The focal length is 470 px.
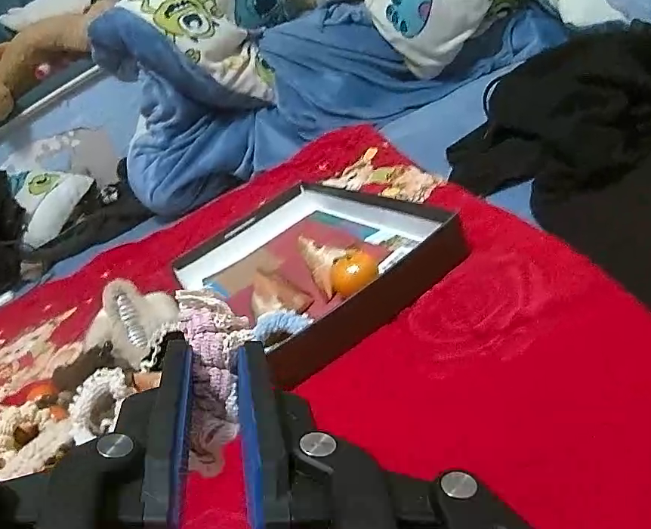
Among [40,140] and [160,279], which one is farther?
[40,140]

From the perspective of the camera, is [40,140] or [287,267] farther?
[40,140]

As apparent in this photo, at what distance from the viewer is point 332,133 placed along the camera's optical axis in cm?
88.0

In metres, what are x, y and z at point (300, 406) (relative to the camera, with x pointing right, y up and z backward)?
(-0.004, -0.030, -0.096)

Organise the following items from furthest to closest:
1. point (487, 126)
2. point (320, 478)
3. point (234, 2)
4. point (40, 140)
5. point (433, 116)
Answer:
1. point (40, 140)
2. point (234, 2)
3. point (433, 116)
4. point (487, 126)
5. point (320, 478)

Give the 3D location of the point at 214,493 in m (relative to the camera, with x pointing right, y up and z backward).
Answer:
(-0.061, -0.141, -0.256)

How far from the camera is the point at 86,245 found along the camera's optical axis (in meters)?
1.134

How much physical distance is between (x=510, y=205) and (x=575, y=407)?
0.835 feet

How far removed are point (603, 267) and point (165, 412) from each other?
0.955 ft

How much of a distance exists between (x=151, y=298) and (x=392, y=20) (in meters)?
0.766

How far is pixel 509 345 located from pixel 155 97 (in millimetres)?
946

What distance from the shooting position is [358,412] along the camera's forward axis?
0.279 meters

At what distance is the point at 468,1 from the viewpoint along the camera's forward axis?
2.584 ft

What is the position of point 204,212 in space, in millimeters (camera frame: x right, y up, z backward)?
(-231, 99, -867)

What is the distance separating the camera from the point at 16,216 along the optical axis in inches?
47.44

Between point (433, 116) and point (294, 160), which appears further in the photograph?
point (294, 160)

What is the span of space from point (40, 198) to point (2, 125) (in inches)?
13.37

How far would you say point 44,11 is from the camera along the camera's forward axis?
1451 mm

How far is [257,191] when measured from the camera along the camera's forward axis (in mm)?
838

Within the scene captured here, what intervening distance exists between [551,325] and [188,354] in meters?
0.232

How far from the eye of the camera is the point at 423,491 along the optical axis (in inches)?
3.00

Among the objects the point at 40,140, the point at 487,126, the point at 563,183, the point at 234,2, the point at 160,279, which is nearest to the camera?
the point at 563,183

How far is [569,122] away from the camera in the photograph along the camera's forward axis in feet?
1.210
